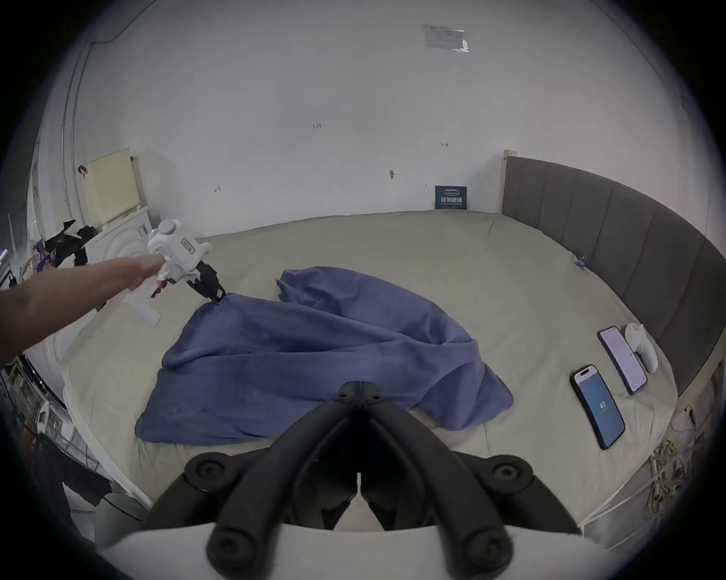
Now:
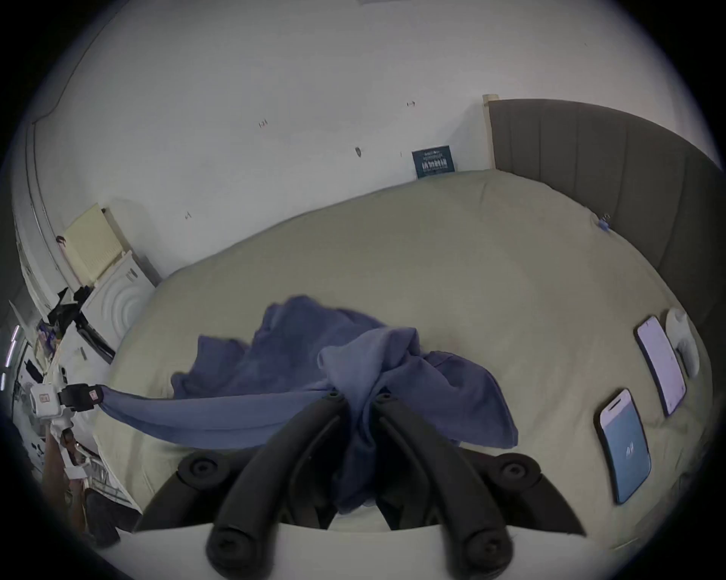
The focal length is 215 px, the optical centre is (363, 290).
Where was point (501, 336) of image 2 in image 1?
[501, 317]
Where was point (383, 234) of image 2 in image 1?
[410, 244]
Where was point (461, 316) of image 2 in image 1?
[473, 302]
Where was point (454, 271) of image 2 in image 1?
[467, 275]
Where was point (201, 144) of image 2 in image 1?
[252, 126]
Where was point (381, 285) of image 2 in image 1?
[412, 276]
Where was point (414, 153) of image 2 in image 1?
[437, 187]
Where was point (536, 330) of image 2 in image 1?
[525, 317]
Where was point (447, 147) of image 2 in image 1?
[465, 188]
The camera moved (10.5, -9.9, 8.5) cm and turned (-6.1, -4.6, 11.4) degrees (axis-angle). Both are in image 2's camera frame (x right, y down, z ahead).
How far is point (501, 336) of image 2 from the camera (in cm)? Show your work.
Match in image 1: (501, 317)
Lens distortion: too large to triangulate
Depth by eye ≈ 23.8 cm
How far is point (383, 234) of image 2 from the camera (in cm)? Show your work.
Match in image 1: (410, 244)
Lens distortion: small
Corrected for the turn = (410, 244) rotated by (6.1, 4.6, -11.4) degrees = (417, 208)
Parallax in x = 417 - 383 = 34 px
Pixels from centre = 417 - 363 = 54 px
Depth = (focal length * move right - pixels from centre * move ahead) / parallax = (215 * 10.5 - 54 * 8.5) / 34 = (2257.5 - 459) / 34 = 1798.5 / 34 = 52.9 cm
